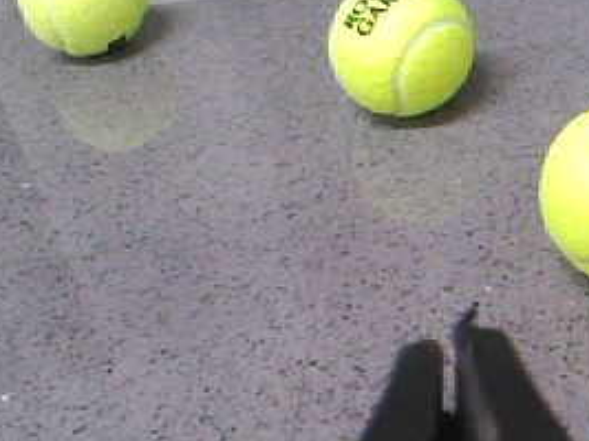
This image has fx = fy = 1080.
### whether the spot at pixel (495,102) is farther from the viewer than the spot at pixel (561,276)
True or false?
true

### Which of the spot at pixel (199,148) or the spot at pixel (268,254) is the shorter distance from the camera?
the spot at pixel (268,254)

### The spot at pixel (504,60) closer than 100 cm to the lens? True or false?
true

